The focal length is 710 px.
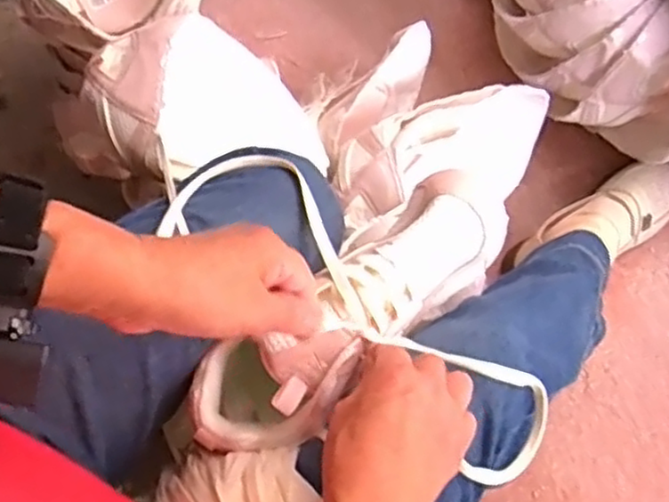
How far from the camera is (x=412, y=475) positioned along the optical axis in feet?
1.172

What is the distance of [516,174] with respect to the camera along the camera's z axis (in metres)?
0.792

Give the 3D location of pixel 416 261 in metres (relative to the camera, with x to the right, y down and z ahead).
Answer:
(0.054, 0.007, 0.464)

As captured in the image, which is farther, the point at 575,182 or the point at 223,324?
the point at 575,182

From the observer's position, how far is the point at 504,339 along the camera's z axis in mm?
476

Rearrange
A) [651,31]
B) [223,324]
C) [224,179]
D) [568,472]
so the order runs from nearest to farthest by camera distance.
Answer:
[223,324]
[224,179]
[651,31]
[568,472]

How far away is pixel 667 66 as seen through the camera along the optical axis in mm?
721

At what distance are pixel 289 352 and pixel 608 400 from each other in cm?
54.3

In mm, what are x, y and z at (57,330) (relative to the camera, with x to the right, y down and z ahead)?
(-161, 46, 410)

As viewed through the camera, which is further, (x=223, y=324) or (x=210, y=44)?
(x=210, y=44)

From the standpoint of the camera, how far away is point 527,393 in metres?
0.492

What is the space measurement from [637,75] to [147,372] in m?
0.572

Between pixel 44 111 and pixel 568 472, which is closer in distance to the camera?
pixel 568 472

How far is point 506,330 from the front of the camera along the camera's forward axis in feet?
1.604

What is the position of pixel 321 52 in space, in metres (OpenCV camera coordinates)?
(-0.017, -0.260, 0.924)

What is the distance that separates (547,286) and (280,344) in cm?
27.5

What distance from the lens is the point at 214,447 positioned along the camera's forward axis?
1.485 ft

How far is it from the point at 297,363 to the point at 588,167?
579 mm

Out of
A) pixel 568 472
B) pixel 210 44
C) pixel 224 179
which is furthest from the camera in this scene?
pixel 568 472

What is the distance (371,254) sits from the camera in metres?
0.452

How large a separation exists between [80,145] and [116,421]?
1.279 ft

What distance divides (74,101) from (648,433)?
29.14 inches

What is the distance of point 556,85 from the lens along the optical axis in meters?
0.773
